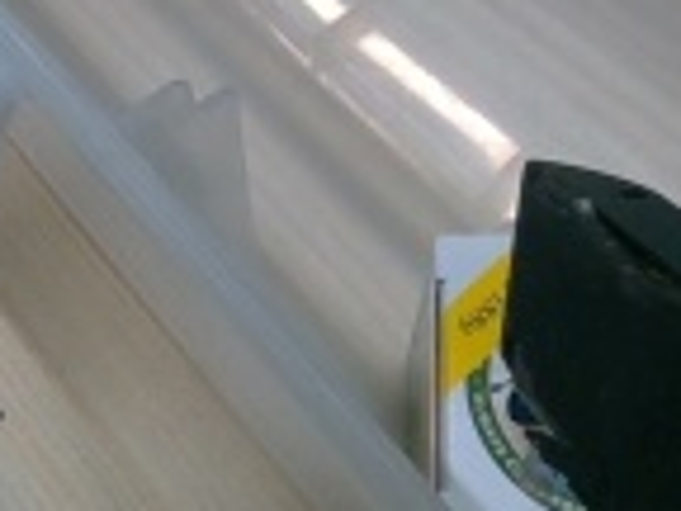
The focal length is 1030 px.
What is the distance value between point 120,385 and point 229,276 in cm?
3.4

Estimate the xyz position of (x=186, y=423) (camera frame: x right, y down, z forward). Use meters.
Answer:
(-0.032, 0.035, 0.215)

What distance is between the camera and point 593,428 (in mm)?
94

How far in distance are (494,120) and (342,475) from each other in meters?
0.088

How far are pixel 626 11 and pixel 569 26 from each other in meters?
0.014

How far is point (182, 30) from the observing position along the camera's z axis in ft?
0.831

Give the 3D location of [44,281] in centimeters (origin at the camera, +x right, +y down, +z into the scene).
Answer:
(-6.7, 0.6, 22.6)

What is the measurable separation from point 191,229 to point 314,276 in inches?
1.16

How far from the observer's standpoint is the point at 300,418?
21.6 cm

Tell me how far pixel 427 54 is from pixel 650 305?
0.175 meters

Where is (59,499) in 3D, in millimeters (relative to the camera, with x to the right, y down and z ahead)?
(-58, 50, 208)

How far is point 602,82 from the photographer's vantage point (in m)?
0.250

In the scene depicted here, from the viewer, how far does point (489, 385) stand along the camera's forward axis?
0.151 meters

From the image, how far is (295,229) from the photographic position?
0.764 feet

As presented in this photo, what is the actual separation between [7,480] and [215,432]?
0.044 m

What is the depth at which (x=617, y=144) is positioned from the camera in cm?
24.4

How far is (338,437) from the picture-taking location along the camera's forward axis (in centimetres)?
21.5

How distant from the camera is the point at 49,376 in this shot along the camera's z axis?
0.713 feet
